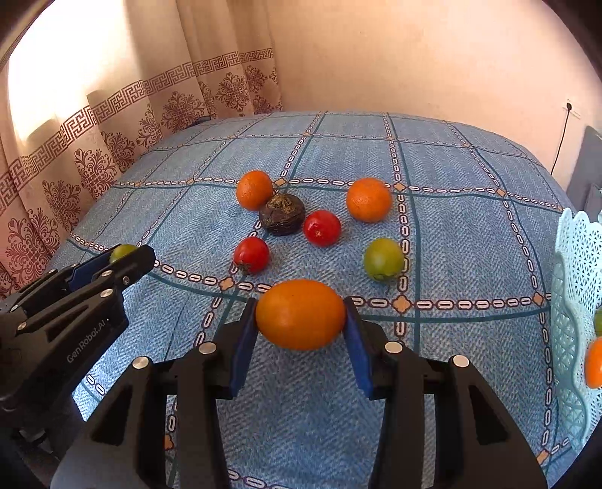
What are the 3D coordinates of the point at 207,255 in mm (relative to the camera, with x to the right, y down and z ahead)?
(-79, 8, 191)

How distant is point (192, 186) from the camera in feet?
0.859

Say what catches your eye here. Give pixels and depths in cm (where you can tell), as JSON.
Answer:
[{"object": "dark round fruit", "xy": [282, 213], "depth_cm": 18.4}, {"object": "orange fruit", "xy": [595, 361]}, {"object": "green tomato", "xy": [383, 258], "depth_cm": 13.8}, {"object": "light blue lattice basket", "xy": [576, 263]}]

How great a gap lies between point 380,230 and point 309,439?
6.26 inches

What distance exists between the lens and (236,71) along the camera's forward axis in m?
0.570

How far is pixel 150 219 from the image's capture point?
23.9cm

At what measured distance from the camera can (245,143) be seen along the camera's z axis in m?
0.322

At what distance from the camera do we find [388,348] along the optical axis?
0.073 meters

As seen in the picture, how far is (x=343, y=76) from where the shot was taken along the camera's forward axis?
804 mm

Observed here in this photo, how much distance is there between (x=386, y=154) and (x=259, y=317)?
246 mm

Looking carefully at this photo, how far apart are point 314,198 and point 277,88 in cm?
95.7

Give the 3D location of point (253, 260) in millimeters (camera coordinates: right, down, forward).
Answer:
(-32, 10, 161)

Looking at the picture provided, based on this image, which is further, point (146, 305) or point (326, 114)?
point (326, 114)

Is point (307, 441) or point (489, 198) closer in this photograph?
point (307, 441)

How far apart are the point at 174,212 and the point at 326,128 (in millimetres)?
262

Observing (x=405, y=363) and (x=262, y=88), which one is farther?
(x=262, y=88)

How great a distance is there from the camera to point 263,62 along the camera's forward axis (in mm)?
778

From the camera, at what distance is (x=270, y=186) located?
0.672ft
